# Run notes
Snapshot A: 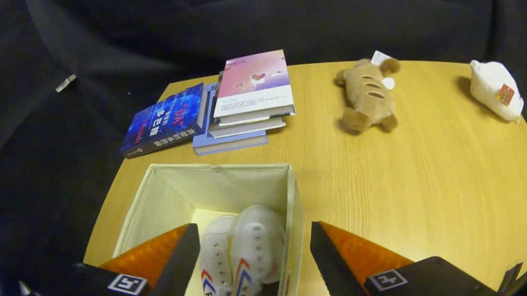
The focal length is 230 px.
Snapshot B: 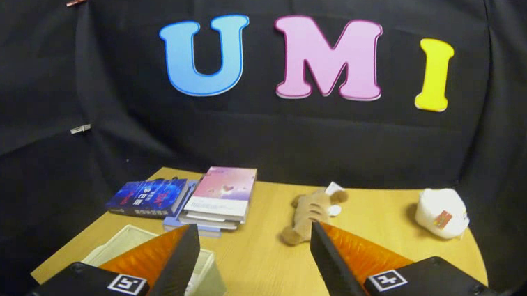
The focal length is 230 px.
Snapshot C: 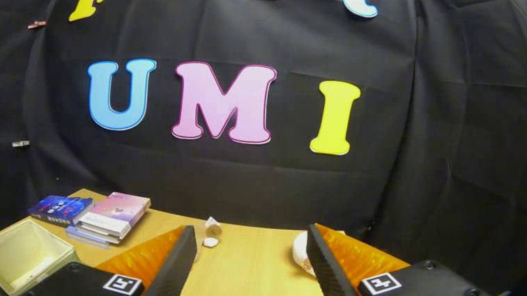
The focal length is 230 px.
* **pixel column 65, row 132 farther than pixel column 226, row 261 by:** 20.5 cm
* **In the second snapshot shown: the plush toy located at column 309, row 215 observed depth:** 55.4 cm
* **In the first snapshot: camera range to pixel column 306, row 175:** 41.3 cm
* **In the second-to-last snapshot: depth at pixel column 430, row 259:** 7.3 cm
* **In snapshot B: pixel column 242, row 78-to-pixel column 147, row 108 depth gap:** 11.3 cm
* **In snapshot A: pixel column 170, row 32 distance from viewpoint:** 60.4 cm
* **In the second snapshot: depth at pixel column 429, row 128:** 69.7 cm
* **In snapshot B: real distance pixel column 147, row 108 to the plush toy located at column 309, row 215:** 76.6 cm
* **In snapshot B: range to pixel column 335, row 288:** 9.1 cm
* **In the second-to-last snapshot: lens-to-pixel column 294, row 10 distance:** 60.8 cm
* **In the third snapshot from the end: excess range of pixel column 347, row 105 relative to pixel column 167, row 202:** 18.0 cm
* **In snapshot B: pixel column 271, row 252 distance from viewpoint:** 50.4 cm
